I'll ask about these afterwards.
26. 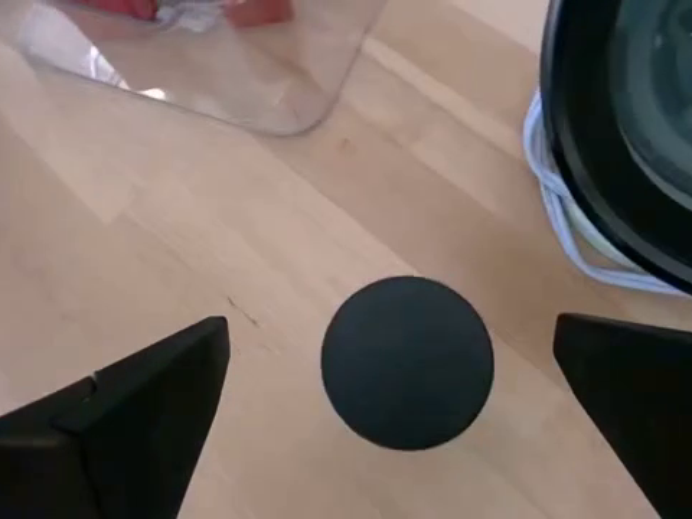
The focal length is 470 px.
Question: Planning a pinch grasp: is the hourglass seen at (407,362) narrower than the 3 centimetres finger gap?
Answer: No.

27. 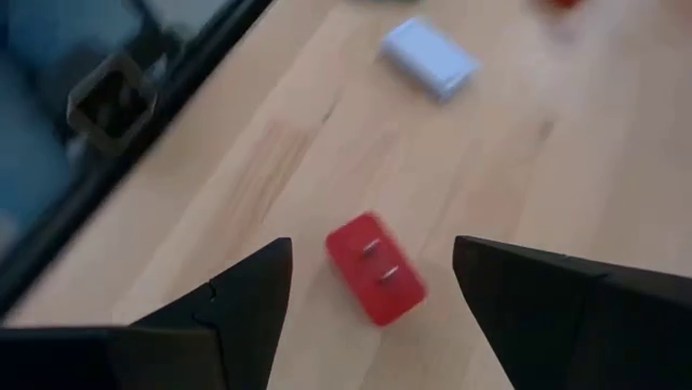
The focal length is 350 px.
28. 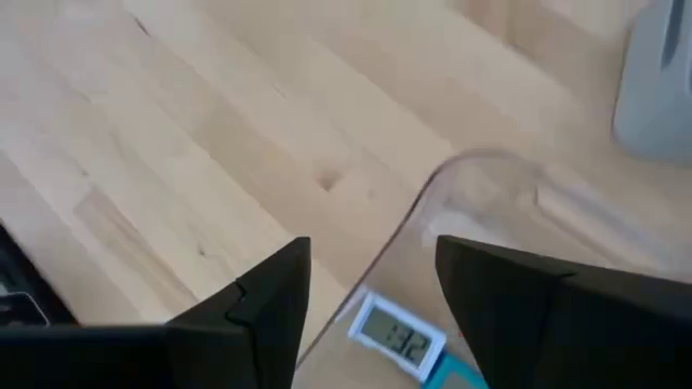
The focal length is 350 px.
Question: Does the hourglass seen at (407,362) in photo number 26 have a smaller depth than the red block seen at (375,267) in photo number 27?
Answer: Yes.

